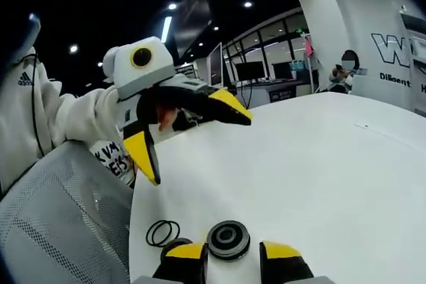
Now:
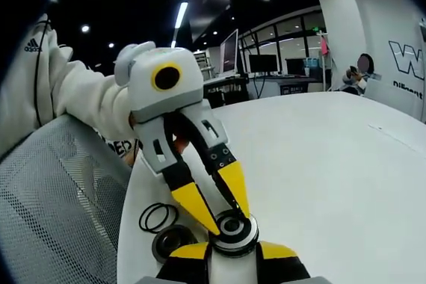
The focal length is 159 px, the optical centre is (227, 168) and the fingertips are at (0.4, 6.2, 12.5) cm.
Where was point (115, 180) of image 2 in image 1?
[117, 200]
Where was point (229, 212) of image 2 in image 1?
[224, 223]
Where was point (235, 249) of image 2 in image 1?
[230, 254]
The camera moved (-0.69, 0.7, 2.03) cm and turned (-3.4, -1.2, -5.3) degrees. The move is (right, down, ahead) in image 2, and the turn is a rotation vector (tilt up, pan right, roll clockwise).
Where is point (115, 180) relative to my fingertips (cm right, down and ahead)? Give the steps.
In image 1: (117, 200)
Lens distortion: too large to triangulate
Depth ≈ 24.0 cm
Right of the camera ≈ -20.8 cm
Down from the camera ≈ 2.2 cm
From the fingertips = (right, down, depth) - fingertips = (-20.8, 2.2, 24.0) - (0.4, 6.2, 12.5) = (-21.2, -4.0, 11.5) cm
If I closed now, would that point be between the fingertips? no
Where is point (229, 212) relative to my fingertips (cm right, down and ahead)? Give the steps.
In image 1: (224, 223)
Lens distortion: small
Corrected for the turn = (224, 223) rotated by (3.4, 1.2, 5.3) degrees = (223, 212)
Disparity in x = 223 - 229 = -6 px, too small to triangulate
Depth ≈ 13.5 cm
Right of the camera ≈ 0.2 cm
Down from the camera ≈ 3.9 cm
From the fingertips = (right, down, depth) - fingertips = (0.2, 3.9, 13.5) - (0.4, 6.2, 12.5) = (-0.2, -2.3, 1.0) cm
If I closed now, would that point be between the fingertips? no
